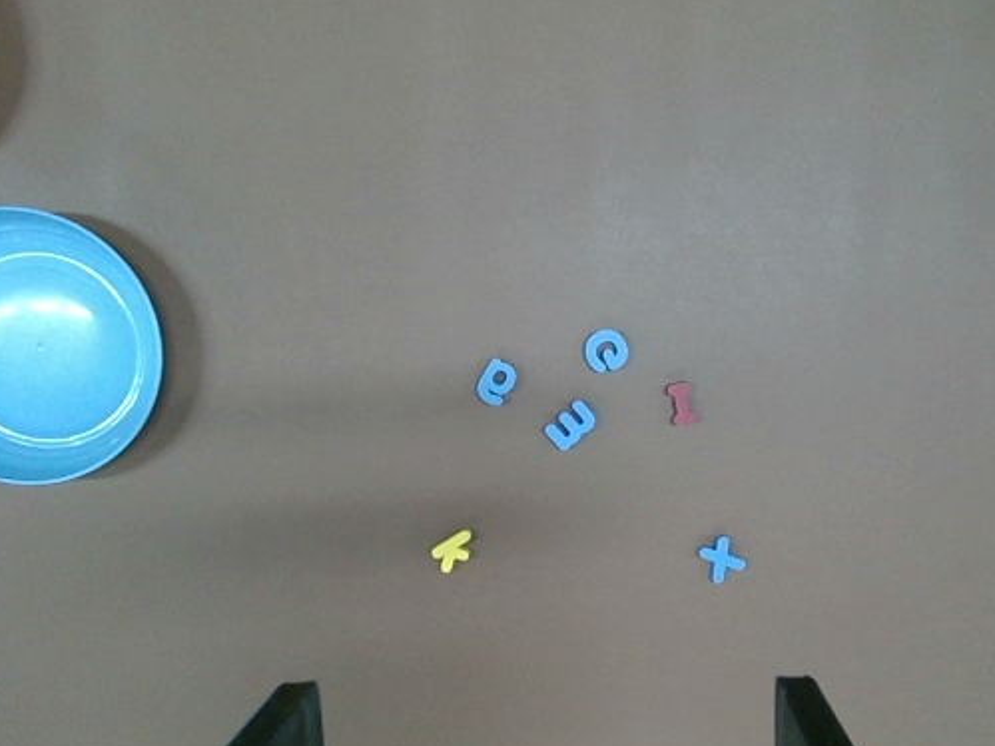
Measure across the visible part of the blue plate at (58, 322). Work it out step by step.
True span ~ 19.0 cm
Edges: (60, 218), (60, 481)
Apparent span = 481 - 218 = 263 px
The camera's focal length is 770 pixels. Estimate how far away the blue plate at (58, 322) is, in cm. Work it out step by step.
Distance from the camera = focal length * true span / apparent span = 770 * 19.0 / 263 = 55.6 cm
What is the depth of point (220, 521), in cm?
59.1
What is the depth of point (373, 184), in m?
0.561
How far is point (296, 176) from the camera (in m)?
0.559
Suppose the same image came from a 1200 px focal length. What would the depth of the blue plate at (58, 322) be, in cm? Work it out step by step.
Distance from the camera = focal length * true span / apparent span = 1200 * 19.0 / 263 = 86.7 cm
